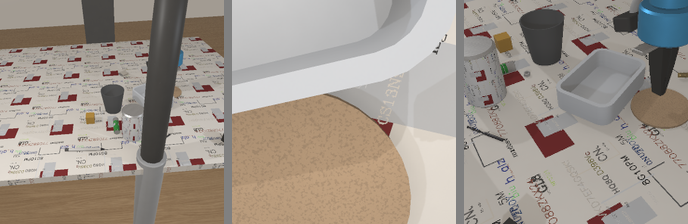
- estimated depth of the coaster at pixel (x=296, y=189): 0.131 m
- line length the spot at (x=286, y=46) to the coaster at pixel (x=296, y=189): 0.059 m
- the spot at (x=372, y=36) depth from viewpoint: 0.113 m
- the spot at (x=338, y=114) camera depth: 0.123 m
- the spot at (x=322, y=134) depth: 0.125 m
- the spot at (x=427, y=94) observed depth: 0.128 m
- the spot at (x=322, y=134) → the spot at (x=262, y=122) length: 0.024 m
